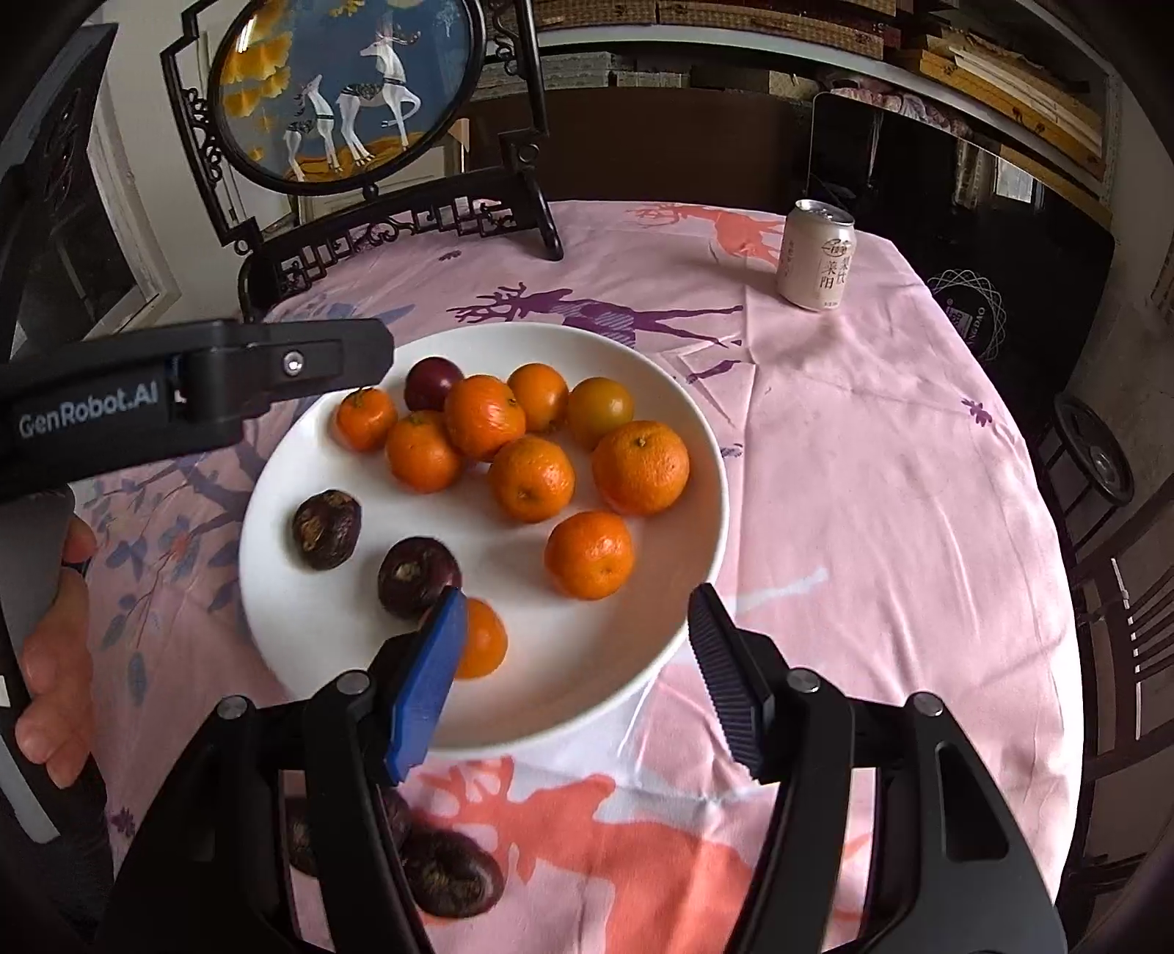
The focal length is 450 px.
Between the drink can near (817, 256) and the orange near (591, 555), which is tinier in actual size?
=> the orange
Toward the pink deer-print cloth near (881, 475): must the orange near (591, 555) shift left or right in the frame?
=> right
Suppose the orange near (591, 555) doesn't move. Would the drink can near (817, 256) have to travel farther from the camera or closer to the camera to reach it?
=> closer
